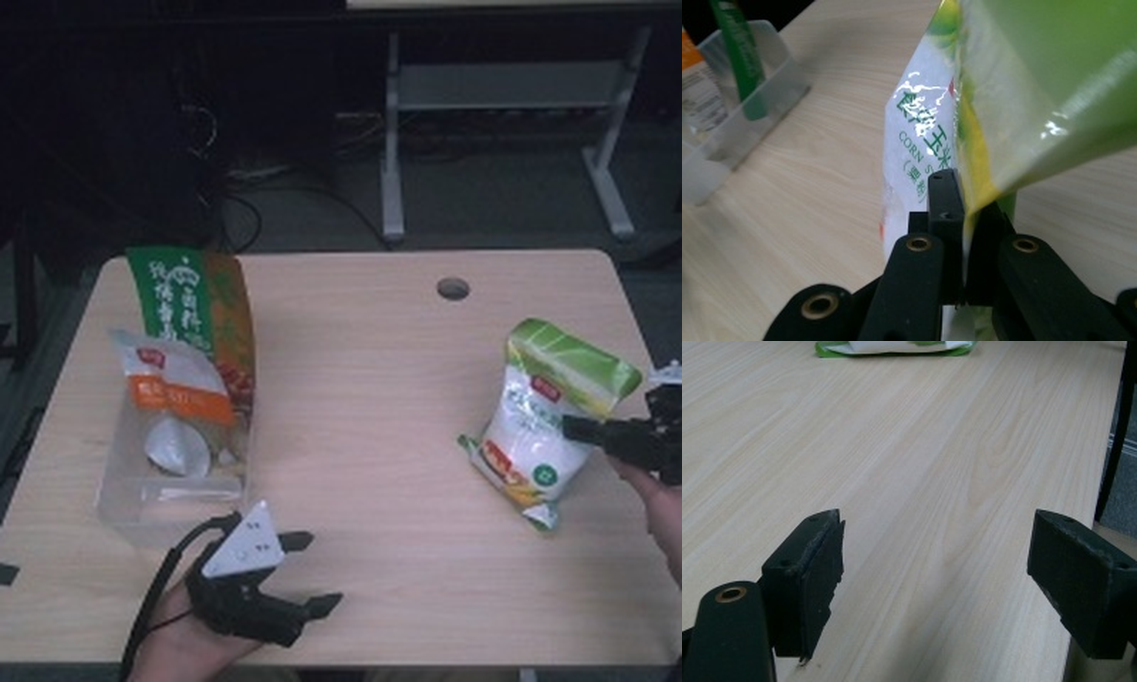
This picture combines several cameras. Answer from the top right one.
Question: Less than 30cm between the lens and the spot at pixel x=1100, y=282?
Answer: Yes

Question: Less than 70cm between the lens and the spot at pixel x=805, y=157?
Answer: Yes

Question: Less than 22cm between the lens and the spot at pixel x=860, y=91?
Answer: No

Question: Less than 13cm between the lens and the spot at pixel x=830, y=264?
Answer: No

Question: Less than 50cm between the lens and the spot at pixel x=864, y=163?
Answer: Yes

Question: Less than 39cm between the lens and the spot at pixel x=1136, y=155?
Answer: Yes

